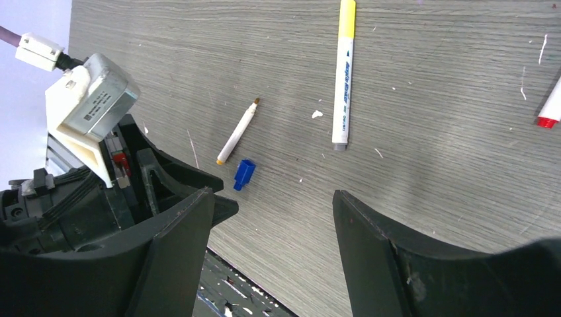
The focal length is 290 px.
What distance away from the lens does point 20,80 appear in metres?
0.579

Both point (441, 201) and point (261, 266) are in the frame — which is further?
point (261, 266)

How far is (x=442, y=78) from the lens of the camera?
199 millimetres

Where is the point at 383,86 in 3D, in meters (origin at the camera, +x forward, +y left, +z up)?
(0.223, -0.083, 0.059)

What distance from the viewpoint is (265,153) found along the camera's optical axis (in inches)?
11.52

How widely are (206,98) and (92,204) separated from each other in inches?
7.25

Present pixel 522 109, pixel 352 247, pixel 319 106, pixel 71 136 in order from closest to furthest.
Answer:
pixel 352 247 → pixel 71 136 → pixel 522 109 → pixel 319 106

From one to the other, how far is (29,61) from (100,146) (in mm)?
62

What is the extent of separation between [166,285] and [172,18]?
375mm

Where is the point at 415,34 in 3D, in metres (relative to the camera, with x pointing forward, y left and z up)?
(0.208, -0.102, 0.094)

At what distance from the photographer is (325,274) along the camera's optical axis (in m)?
0.259

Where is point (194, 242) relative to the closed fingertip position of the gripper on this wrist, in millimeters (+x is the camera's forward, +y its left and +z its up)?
(-32, 31, -15)

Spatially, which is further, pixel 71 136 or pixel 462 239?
pixel 462 239

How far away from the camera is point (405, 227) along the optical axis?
94 millimetres

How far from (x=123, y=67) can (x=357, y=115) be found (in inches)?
15.37

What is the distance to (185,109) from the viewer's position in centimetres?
36.3

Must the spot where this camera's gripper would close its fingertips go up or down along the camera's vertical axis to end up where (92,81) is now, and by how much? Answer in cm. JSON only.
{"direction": "up", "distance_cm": 6.1}

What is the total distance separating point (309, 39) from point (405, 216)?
0.173 m

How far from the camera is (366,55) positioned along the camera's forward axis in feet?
0.752

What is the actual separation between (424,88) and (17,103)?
0.757 meters

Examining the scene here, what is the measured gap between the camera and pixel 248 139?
305mm

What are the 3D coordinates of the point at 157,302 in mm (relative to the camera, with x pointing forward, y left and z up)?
(82, 35, -41)

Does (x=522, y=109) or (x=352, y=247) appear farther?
(x=522, y=109)

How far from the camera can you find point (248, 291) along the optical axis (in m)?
0.315

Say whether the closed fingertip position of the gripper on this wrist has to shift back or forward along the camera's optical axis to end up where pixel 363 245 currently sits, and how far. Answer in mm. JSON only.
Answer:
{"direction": "back", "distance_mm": 50}

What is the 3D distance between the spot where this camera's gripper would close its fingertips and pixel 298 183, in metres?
0.124

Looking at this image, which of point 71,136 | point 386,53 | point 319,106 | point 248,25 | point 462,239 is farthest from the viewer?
point 248,25
